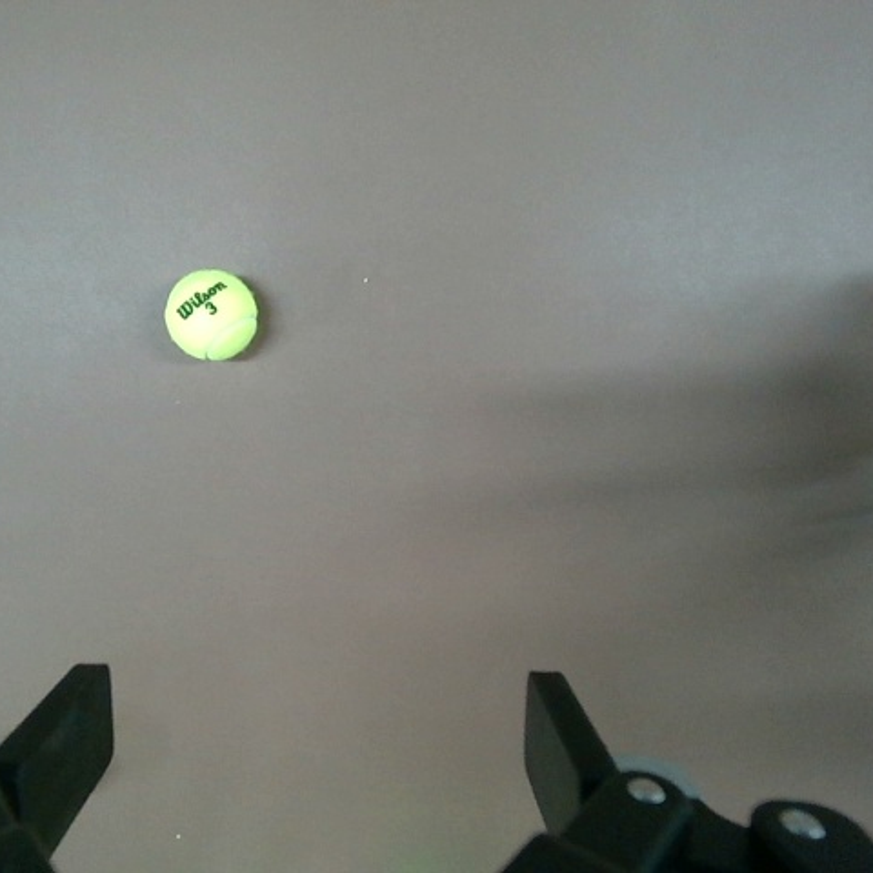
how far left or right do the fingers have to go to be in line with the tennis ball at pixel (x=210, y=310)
left 0.103 meters

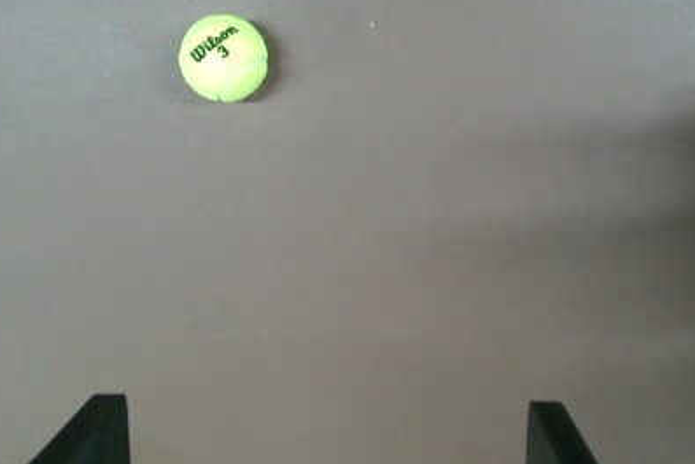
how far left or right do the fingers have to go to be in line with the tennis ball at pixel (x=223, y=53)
left 0.103 meters

